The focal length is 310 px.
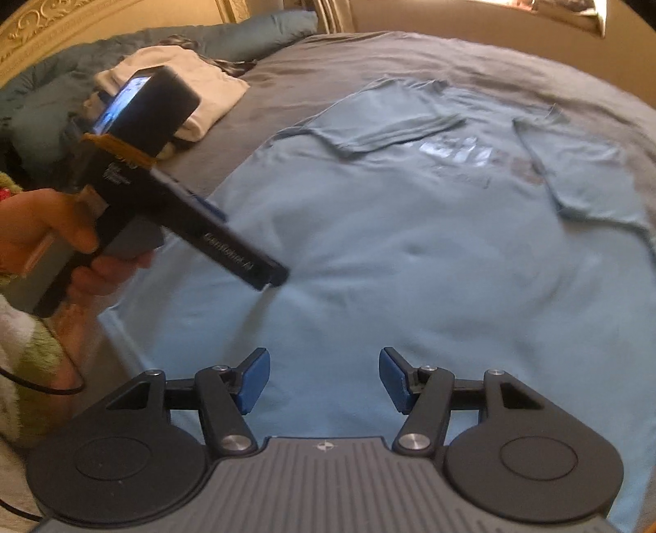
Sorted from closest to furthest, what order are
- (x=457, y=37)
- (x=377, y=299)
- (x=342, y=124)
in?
(x=377, y=299) → (x=342, y=124) → (x=457, y=37)

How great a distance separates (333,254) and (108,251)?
17.2 cm

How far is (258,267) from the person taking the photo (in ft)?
0.658

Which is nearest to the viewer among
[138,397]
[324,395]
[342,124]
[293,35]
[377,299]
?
[138,397]

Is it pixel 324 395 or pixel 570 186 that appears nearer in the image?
pixel 324 395

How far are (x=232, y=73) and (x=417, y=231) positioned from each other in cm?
74.5

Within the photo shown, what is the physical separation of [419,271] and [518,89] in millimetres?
471

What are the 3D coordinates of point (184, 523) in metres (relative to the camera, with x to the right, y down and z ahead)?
(-0.022, 0.037, 0.032)

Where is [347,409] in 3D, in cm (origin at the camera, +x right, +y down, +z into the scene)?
(1.3, 7.8, 17.7)

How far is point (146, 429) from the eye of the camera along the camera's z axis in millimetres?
54

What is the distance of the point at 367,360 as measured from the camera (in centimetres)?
19.2

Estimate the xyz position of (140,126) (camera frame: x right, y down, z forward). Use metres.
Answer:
(-0.102, -0.086, 0.129)

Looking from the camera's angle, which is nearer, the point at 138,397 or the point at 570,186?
the point at 138,397

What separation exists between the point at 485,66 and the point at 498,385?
2.357ft

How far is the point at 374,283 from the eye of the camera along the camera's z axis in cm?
22.3

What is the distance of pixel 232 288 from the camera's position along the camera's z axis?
0.250 m

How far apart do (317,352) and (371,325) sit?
0.041 m

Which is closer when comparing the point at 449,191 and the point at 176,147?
the point at 449,191

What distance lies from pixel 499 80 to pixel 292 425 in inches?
25.06

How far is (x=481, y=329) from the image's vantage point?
0.608ft

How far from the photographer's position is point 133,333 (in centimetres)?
24.7

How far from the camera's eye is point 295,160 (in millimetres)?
334

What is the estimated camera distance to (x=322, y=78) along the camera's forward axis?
20.19 inches
